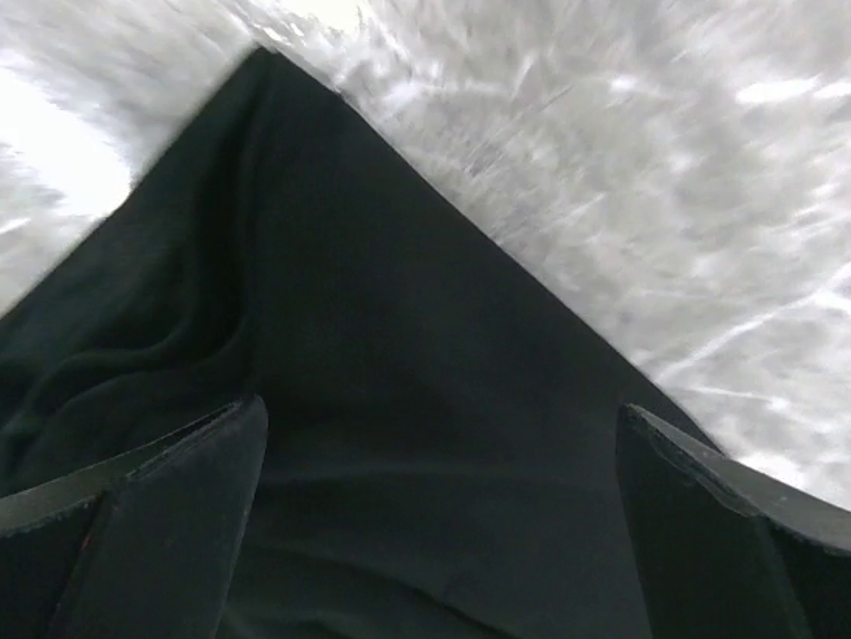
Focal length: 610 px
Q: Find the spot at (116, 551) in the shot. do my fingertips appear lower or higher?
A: The fingertips are higher in the shot.
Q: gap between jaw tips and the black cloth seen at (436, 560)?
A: I estimate 9 centimetres.
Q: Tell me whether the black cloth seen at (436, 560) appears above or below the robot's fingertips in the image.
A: The black cloth seen at (436, 560) appears below the robot's fingertips in the image.
